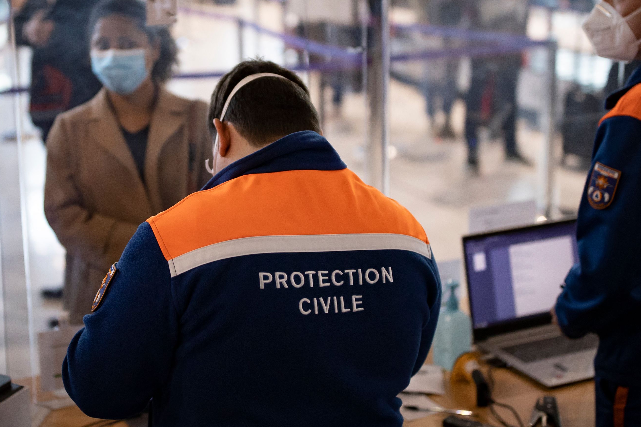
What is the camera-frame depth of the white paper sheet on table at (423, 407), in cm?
229.9
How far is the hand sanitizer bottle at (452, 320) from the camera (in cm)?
248.2
